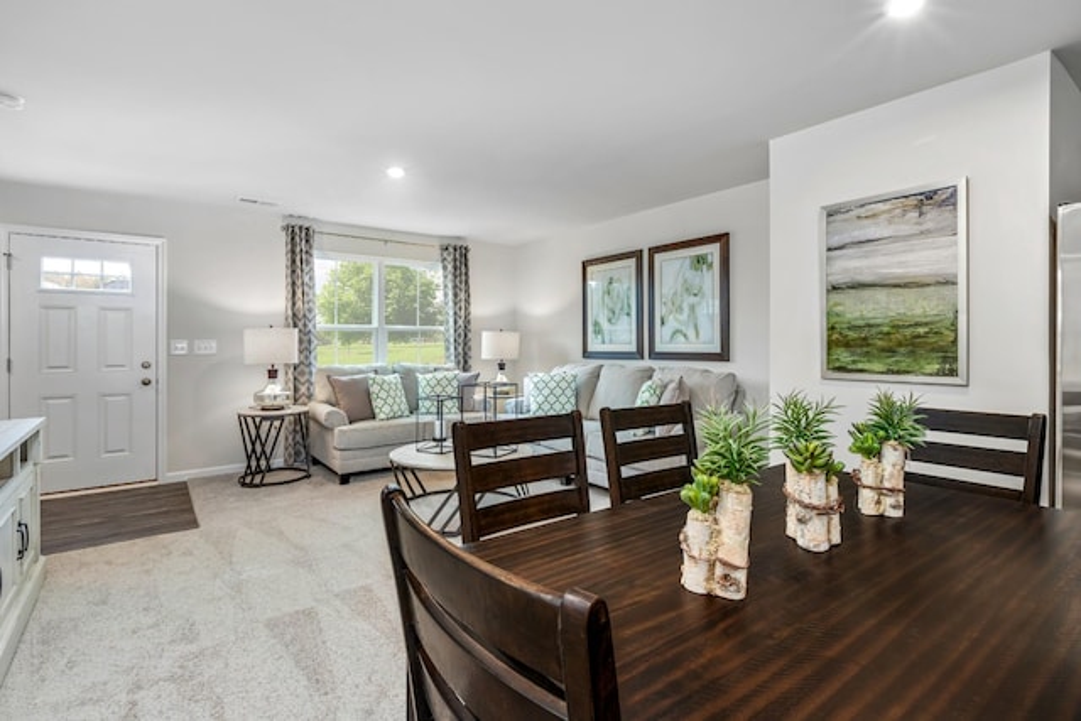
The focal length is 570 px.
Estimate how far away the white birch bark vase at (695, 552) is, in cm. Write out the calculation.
Endpoints: (697, 510), (697, 594)
Actual span: about 14.9 cm
Apparent span = 594 - 510 = 84 px
Distance = focal length * actual span / apparent span = 570 * 14.9 / 84 = 101.1 cm
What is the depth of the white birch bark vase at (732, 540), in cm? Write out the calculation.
Endpoints: (735, 483), (728, 600)
Actual span: about 20.4 cm
Apparent span = sqrt((735 - 728)^2 + (600 - 483)^2) = 117 px
Distance = focal length * actual span / apparent span = 570 * 20.4 / 117 = 99.4 cm
